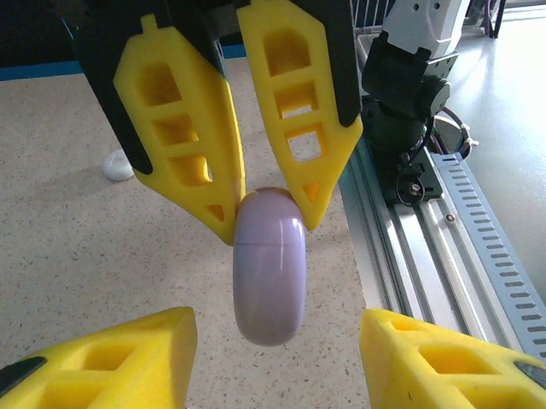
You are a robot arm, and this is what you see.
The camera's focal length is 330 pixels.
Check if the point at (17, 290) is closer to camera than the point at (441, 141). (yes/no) yes
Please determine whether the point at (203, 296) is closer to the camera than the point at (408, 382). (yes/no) no
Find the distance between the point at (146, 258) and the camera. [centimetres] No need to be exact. 38cm
